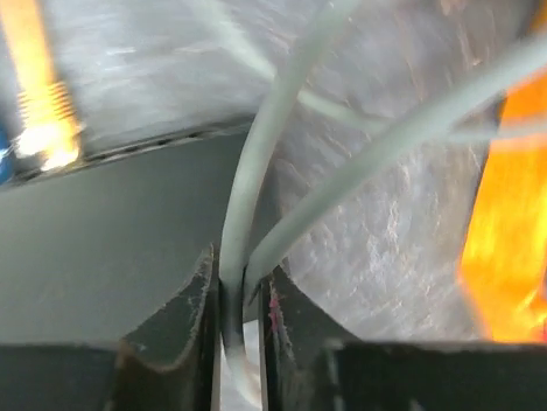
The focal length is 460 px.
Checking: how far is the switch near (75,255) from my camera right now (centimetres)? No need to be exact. Depth: 19 centimetres.
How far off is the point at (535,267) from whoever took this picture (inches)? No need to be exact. I'd estimate 10 inches.
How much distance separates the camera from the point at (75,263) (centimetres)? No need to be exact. It's about 19 centimetres away.
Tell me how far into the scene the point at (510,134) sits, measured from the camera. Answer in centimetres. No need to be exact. I'd estimate 25 centimetres.
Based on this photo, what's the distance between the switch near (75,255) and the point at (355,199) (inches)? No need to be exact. Close to 6 inches.
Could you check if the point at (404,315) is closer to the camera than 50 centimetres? Yes.
